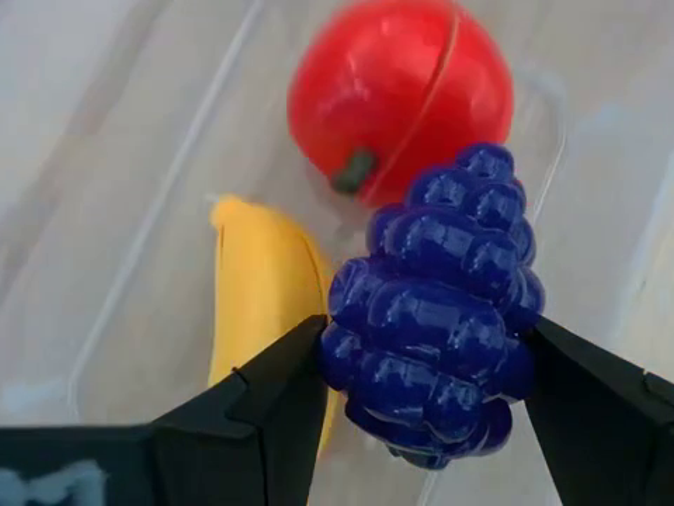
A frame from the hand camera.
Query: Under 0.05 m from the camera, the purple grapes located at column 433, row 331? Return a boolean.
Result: False
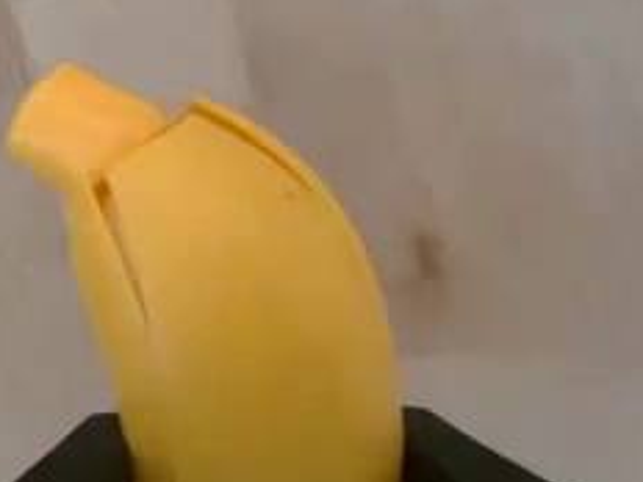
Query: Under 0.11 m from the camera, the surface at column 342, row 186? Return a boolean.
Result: False
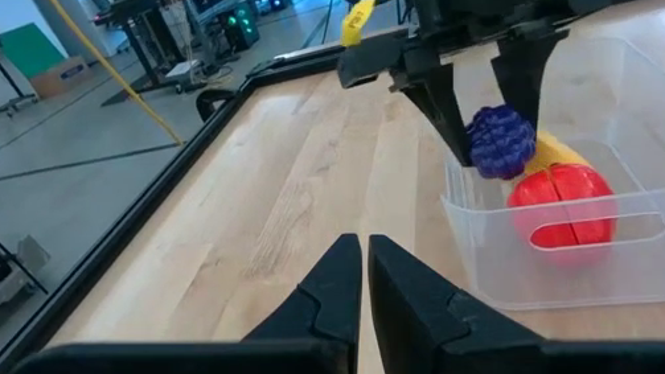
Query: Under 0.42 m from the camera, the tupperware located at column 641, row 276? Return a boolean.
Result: True
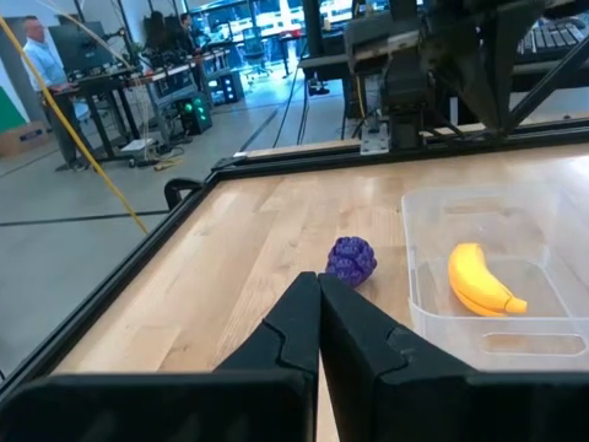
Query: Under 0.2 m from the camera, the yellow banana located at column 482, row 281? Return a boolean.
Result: False
